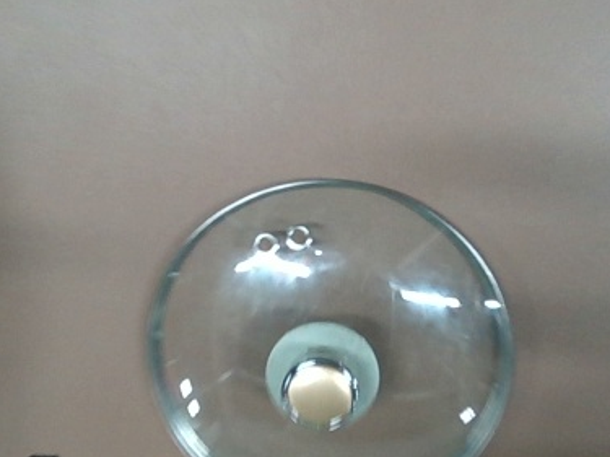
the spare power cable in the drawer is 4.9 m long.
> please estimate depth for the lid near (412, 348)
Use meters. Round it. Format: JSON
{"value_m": 0.42}
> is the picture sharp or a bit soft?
it's a bit soft and grainy, without much crisp detail.
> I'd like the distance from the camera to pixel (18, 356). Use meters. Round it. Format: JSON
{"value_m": 0.44}
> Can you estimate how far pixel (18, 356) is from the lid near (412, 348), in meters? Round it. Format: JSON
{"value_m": 0.28}
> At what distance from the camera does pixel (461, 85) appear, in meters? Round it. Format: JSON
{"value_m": 0.38}
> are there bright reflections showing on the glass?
yes, there are several bright white reflections on it.
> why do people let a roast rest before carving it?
resting helps the meat hold on to its juices when it's cut.
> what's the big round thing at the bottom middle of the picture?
it's a clear glass lid with a knob on it.
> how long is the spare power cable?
the spare power cable is 4.9 m long.
